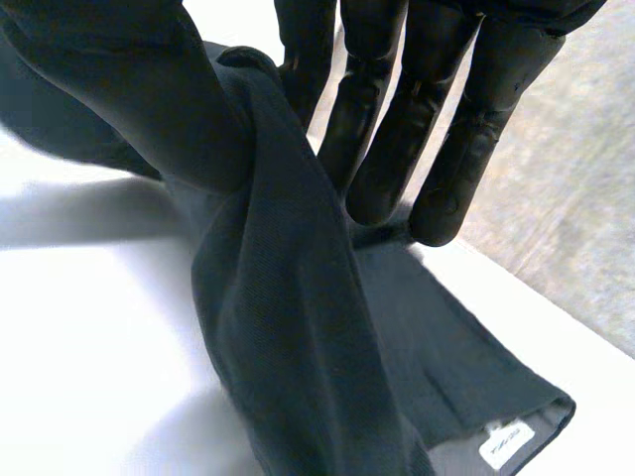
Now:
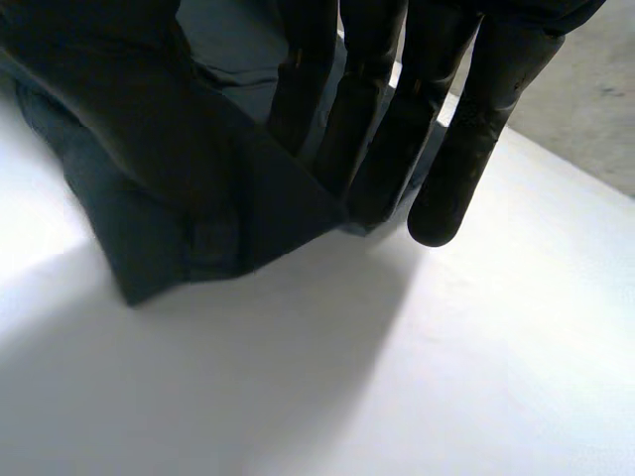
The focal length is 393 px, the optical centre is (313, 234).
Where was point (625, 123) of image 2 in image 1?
out of view
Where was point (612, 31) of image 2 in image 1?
out of view
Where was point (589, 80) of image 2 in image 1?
out of view
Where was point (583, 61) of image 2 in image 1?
out of view
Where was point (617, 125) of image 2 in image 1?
out of view
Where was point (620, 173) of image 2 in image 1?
out of view
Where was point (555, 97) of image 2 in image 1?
out of view
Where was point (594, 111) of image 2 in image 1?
out of view
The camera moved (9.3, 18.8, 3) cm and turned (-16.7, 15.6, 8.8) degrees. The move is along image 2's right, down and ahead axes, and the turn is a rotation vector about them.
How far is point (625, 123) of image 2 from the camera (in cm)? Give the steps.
In image 1: out of view, so can't triangulate
Depth ≈ 57.1 cm
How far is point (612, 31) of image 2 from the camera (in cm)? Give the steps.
In image 1: out of view, so can't triangulate
Depth ≈ 53.7 cm
